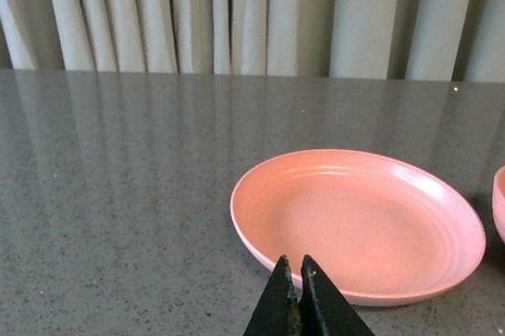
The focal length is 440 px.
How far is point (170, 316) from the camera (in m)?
0.277
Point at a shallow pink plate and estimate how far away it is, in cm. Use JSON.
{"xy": [394, 235], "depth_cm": 34.9}
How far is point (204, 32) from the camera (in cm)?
69.1
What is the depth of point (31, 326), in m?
0.267
